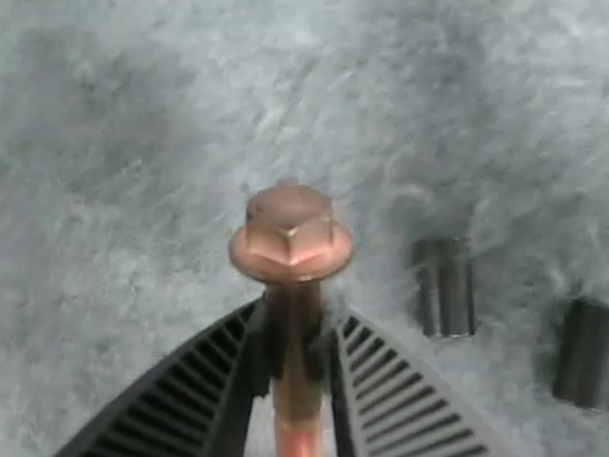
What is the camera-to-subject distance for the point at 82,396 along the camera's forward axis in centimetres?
22.8

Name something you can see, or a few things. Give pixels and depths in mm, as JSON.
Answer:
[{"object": "bolt", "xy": [288, 233], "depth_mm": 109}]

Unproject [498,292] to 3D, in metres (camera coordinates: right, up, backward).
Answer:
(0.067, -0.022, -0.214)

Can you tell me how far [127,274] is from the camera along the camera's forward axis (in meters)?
0.23

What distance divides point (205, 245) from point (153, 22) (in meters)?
0.09

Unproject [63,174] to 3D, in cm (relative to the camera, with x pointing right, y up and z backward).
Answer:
(-9.4, 2.1, -24.0)

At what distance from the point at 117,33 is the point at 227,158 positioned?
6.8 centimetres

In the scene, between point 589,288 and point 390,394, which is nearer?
point 390,394

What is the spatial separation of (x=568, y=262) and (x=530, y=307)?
2.0cm

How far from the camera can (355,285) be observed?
0.22 m

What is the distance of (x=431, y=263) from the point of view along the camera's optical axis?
20.6 centimetres

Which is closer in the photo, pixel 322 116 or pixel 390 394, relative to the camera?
pixel 390 394

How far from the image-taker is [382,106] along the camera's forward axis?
22.7 cm

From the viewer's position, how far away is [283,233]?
0.360ft

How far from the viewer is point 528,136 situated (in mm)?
219

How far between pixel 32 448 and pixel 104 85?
0.14 meters

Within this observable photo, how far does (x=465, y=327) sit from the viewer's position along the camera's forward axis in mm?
203

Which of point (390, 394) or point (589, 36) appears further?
point (589, 36)
